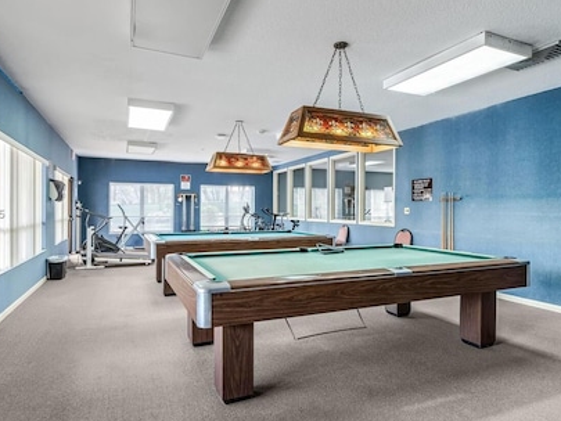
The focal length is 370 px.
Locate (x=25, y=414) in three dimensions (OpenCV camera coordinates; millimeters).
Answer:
(-1508, 1207, 2139)

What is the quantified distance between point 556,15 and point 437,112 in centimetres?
296

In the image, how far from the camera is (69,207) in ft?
30.9

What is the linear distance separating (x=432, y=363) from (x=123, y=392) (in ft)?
7.62

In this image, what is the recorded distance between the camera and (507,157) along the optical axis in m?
5.16

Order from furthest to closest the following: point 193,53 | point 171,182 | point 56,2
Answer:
1. point 171,182
2. point 193,53
3. point 56,2

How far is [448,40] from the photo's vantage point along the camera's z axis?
10.6 ft

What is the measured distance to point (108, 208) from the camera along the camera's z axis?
11271 mm

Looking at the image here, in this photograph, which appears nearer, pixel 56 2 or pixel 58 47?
pixel 56 2

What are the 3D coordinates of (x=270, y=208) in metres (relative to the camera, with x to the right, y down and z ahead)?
(-0.36, -0.07, 12.86)

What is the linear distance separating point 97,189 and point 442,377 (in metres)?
10.9

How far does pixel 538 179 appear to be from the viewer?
4.80m

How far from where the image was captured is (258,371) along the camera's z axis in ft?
9.19

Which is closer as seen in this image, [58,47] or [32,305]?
[58,47]

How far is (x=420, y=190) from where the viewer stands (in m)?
6.58

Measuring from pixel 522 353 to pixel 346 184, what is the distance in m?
8.02

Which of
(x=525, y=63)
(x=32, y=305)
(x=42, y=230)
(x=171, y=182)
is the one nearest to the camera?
(x=525, y=63)

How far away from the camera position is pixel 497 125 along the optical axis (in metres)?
5.29

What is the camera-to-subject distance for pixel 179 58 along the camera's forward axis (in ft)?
11.7

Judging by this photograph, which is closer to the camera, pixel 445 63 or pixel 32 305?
pixel 445 63

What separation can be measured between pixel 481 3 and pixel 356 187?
19.0 ft

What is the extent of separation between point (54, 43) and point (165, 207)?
8845 mm

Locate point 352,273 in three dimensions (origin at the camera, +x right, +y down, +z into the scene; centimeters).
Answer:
(49, 43, 255)
